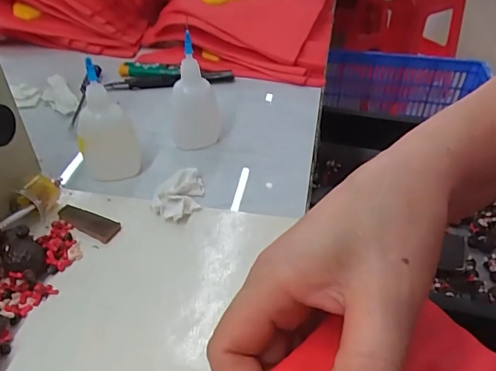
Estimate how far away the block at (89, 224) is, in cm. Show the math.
Edge pixels: (58, 212), (116, 234)
True span ≈ 4.6 cm
Span in pixels = √((116 - 58)² + (234 - 212)²) = 62 px
Focal length ≈ 440 px
Depth = focal length · true span / span in pixels = 440 · 4.6 / 62 = 32.6 cm
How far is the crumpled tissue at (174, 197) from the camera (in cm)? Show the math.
Edge pixels: (152, 209), (202, 179)
True span ≈ 4.6 cm
Span in pixels = √((202 - 152)² + (209 - 179)²) = 58 px
Depth = focal length · true span / span in pixels = 440 · 4.6 / 58 = 34.9 cm
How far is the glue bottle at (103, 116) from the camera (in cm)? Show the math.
Edge pixels: (86, 57), (123, 179)
True span ≈ 10.3 cm
Span in pixels = √((123 - 86)² + (179 - 57)²) = 127 px
Depth = focal length · true span / span in pixels = 440 · 10.3 / 127 = 35.7 cm
